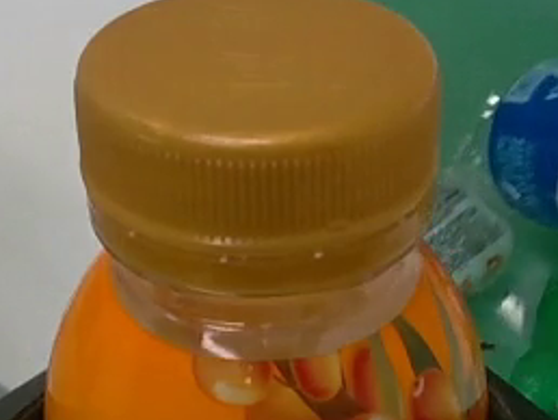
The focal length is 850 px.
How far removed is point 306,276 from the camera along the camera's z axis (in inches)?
3.55

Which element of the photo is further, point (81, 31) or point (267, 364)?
point (81, 31)

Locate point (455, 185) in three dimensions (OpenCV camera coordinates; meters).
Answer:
(0.087, -0.012, 0.419)

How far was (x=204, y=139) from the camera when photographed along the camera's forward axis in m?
0.083

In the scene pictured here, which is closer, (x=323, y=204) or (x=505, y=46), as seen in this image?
(x=323, y=204)

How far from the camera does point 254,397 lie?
96mm

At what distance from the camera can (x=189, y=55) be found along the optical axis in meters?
0.097

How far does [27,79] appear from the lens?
64.0cm

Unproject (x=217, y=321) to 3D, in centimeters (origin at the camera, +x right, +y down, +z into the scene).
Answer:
(-0.7, 1.2, 9.4)

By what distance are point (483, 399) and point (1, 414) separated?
6.7 centimetres

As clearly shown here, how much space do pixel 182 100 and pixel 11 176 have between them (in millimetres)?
575

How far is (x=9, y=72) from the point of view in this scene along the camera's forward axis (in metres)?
0.646

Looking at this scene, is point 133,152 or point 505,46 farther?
point 505,46

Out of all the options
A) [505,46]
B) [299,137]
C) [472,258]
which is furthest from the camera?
[472,258]

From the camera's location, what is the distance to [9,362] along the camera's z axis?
2.012ft

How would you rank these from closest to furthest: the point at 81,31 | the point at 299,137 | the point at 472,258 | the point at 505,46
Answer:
the point at 299,137 → the point at 505,46 → the point at 472,258 → the point at 81,31

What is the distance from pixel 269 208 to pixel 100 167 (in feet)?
0.063

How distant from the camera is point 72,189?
613mm

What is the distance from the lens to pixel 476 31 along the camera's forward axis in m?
0.349

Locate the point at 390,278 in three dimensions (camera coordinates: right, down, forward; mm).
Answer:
(13, 8, 99)

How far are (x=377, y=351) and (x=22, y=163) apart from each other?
571 millimetres
